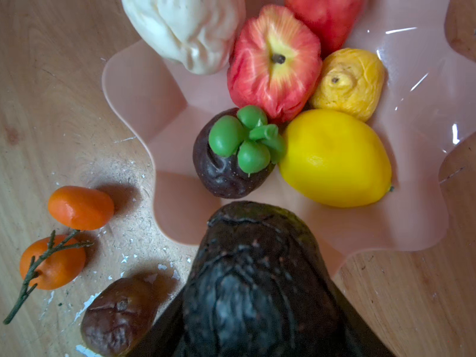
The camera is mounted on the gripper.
- Which side edge, right or left, would the wrinkled yellow fruit @ 349,81 leave the frame through if it took the longest horizontal path out?
= left
- After exchanging the two side halves of this picture, would the left half contain the smooth yellow lemon?
= yes
- On a mirror-reversed display of this view, which side of the red apple would the wrinkled yellow fruit @ 349,81 show up on, right or left?
= left
- When a scanner sweeps this picture from top to bottom, does it reach the dark round fruit @ 233,157 later than the red apple?
= yes
- Would moving the gripper rightward in the image take it from the dark round fruit @ 233,157 toward the smooth yellow lemon?
= yes
